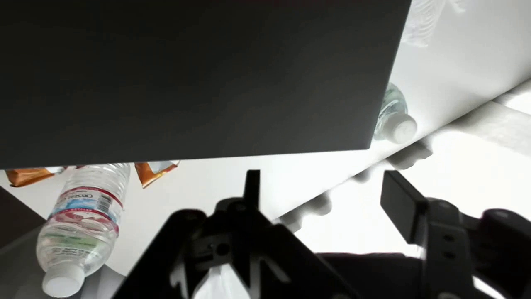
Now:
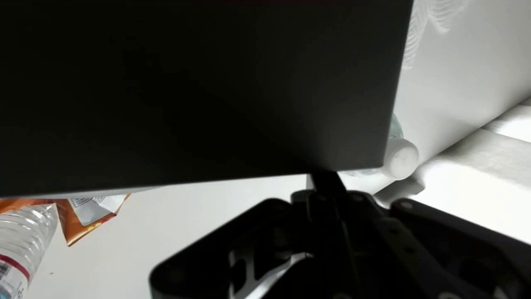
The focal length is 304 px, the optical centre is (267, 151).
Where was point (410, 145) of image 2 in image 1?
[410, 119]
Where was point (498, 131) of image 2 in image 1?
[506, 104]
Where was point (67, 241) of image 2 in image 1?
[142, 184]
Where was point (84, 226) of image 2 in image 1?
[154, 174]
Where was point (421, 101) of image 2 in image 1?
[435, 76]
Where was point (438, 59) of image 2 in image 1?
[454, 36]
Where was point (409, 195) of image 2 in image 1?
[417, 159]
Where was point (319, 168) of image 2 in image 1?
moved
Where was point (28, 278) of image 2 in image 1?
[122, 208]
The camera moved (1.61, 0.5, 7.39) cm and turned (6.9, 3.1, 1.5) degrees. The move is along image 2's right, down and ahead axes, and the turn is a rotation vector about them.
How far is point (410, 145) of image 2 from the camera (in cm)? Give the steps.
Match in image 1: (410, 119)
Lens distortion: small
Corrected for the turn = (410, 119) rotated by (-6.9, -3.1, -1.5) degrees = (389, 153)
Parallax in x = 389 - 410 = -21 px
Pixels from centre = 389 - 267 = 122 px
Depth = (focal length * move right - pixels from centre * move ahead) / parallax = (304 * 1.61 - 122 * 7.39) / (-21) = (489.44 - 901.58) / (-21) = -412.14 / (-21) = 19.6 cm
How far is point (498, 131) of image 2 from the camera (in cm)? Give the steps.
Match in image 1: (506, 104)
Lens distortion: small
Corrected for the turn = (506, 104) rotated by (-6.9, -3.1, -1.5) degrees = (477, 136)
Parallax in x = 477 - 498 = -21 px
Pixels from centre = 477 - 267 = 210 px
Depth = (focal length * move right - pixels from centre * move ahead) / parallax = (304 * 1.61 - 210 * 7.39) / (-21) = (489.44 - 1551.9) / (-21) = -1062.46 / (-21) = 50.6 cm
